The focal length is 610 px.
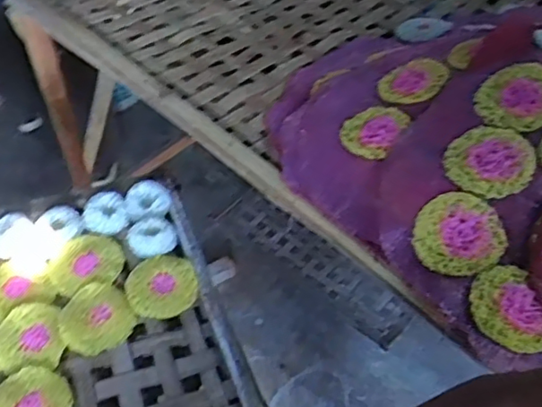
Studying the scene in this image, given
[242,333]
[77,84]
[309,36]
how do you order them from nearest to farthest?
[309,36]
[77,84]
[242,333]

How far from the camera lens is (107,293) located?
63.3cm

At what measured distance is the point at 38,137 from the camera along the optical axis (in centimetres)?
213.3

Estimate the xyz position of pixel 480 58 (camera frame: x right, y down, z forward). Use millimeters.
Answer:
(225, -155, 658)

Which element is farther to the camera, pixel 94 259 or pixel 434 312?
pixel 94 259

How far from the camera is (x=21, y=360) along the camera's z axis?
1.924 feet

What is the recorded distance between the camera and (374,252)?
1.926 feet

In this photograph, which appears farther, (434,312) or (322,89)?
(322,89)

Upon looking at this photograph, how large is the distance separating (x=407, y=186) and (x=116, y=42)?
17.67 inches

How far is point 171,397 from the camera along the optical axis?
1.872 ft

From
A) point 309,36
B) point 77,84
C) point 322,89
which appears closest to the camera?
point 322,89

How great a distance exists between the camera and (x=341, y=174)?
0.632 m

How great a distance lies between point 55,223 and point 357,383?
101.3 centimetres

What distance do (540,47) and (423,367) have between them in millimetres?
1009

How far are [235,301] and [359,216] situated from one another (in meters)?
1.108

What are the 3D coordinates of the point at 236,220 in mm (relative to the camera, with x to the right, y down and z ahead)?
(-89, 44, 1532)

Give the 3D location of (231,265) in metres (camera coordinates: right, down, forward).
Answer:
(-0.109, 0.172, 1.675)

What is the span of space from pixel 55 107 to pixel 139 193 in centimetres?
48.7

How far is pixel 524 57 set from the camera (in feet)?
2.058

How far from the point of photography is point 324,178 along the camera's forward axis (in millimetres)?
634

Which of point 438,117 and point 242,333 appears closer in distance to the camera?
point 438,117

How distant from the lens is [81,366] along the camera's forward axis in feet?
1.923

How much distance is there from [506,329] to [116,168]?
1542 mm
